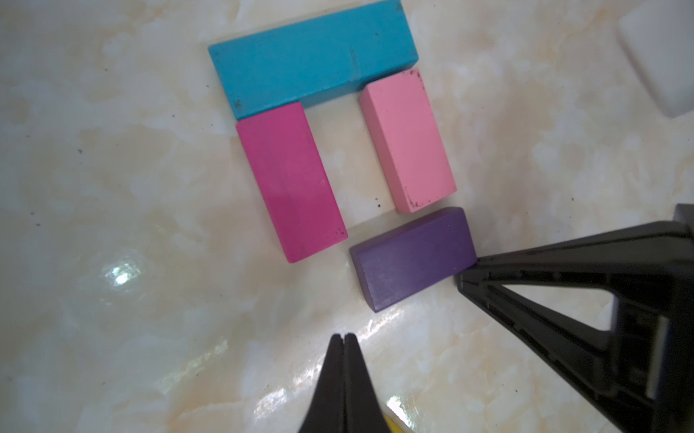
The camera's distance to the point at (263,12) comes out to 11.3 cm.
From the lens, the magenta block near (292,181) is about 10.4 cm away.
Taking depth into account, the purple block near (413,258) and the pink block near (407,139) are 5.4 cm apart.
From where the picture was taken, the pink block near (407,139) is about 11.6 cm away.
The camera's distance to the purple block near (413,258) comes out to 12.0 cm.
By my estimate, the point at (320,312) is 12.4 cm from the camera.
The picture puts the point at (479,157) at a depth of 14.4 cm.
